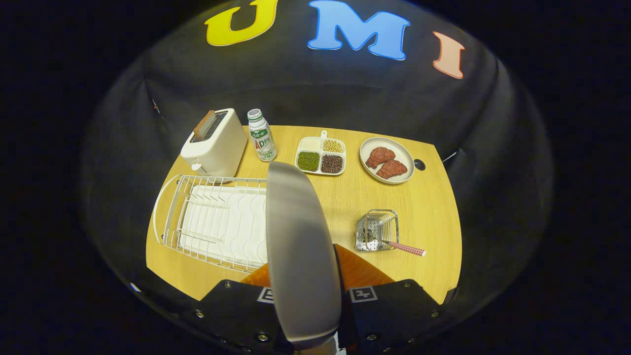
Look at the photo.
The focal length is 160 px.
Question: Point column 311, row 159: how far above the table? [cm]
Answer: Its height is 1.6 centimeters.

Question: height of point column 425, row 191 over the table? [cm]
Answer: It's 0.0 centimeters up.

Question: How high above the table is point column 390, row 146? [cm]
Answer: Its height is 1.6 centimeters.

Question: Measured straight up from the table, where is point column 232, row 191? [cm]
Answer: It's 1.6 centimeters up.

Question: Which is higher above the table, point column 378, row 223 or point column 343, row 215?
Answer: Point column 378, row 223 is higher.

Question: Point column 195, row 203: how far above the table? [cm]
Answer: It's 1.5 centimeters up.

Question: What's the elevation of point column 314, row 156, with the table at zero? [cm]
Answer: It's 1.5 centimeters up.

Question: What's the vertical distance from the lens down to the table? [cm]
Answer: It's 41.3 centimeters up.

